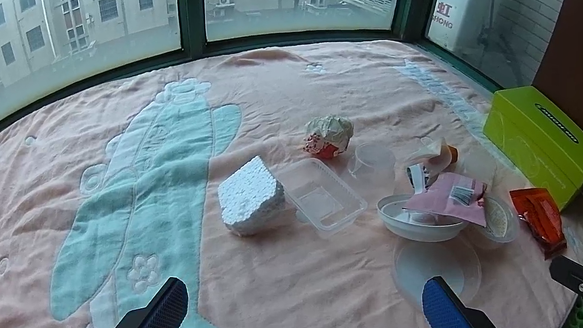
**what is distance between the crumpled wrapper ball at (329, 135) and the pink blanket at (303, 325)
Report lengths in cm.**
Going straight from the crumpled wrapper ball at (329, 135) to the pink blanket at (303, 325) covers 19.5 centimeters.

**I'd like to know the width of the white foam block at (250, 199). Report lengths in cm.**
The breadth of the white foam block at (250, 199) is about 6.4 centimeters.

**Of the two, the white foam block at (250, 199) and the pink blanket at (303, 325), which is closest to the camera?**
In the comparison between the white foam block at (250, 199) and the pink blanket at (303, 325), the closer to the camera is the pink blanket.

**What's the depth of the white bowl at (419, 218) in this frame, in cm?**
Seen from the camera, the white bowl at (419, 218) lies at a depth of 24.2 centimeters.

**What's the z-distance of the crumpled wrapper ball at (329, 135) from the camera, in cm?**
From the lens, the crumpled wrapper ball at (329, 135) is about 30.9 centimeters away.

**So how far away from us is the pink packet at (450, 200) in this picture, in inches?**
The pink packet at (450, 200) has a depth from the camera of 9.5 inches.

